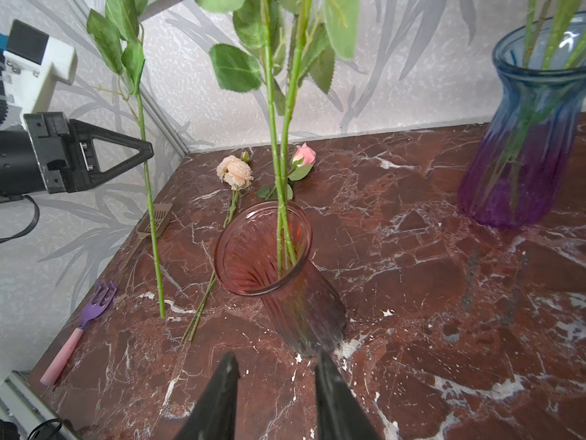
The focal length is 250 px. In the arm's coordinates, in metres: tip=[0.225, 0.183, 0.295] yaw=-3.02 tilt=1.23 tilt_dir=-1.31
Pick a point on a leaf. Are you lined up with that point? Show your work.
Leaf: pixel (236, 68)
Going straight down, the gripper lands at: (364, 428)
Offset right in the image: about -0.006 m
Offset up in the image: about 0.178 m
Image right, in the arm's axes = (cos(yaw), sin(yaw)) = (cos(-3.02), sin(-3.02)) = (-0.993, -0.121)
Image up, in the arm's axes = (-sin(yaw), cos(yaw)) = (0.121, -0.993)
Move = offset right * image right + offset up * image up = -0.006 * (-0.993, -0.121) + 0.178 * (0.121, -0.993) = (0.027, -0.176) m
Goal = tip + move = (0.225, 0.183) + (0.027, -0.176) = (0.252, 0.007) m
Length of the move = sqrt(0.027^2 + (-0.176)^2) = 0.178 m
Lined up (within 0.02 m)? 0.178 >= 0.02, so no
